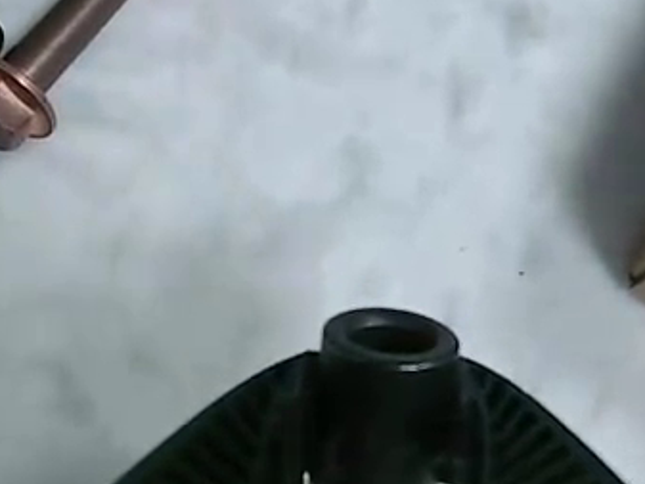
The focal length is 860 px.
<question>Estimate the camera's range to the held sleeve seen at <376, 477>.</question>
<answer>around 12.0 cm</answer>
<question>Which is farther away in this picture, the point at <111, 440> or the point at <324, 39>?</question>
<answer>the point at <324, 39></answer>
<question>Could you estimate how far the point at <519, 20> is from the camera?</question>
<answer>around 21.2 cm</answer>
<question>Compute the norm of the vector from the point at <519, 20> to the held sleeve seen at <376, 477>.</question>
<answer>around 13.4 cm</answer>
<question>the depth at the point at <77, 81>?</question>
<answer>around 18.5 cm</answer>
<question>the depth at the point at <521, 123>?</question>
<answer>around 20.0 cm</answer>
